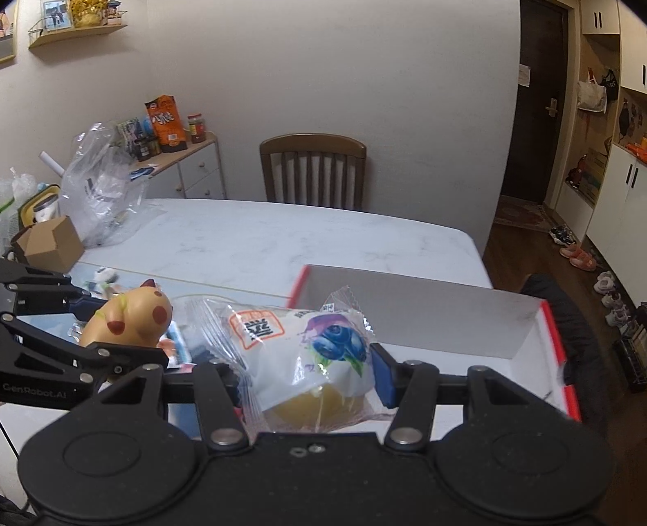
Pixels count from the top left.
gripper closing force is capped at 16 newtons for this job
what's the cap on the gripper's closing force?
the closing force is capped at 16 newtons.

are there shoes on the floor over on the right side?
yes, there are several shoes on the floor by the white cabinets.

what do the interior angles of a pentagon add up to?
the interior angles of a pentagon add up to 540 degrees.

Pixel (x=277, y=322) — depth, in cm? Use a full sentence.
Relative to the camera, pixel (x=277, y=322) sits at a depth of 11.6cm.

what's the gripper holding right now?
a clear plastic packet of food

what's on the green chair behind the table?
the chair behind the table is actually brown wood, not green, and nothing is visible on its seat from here.

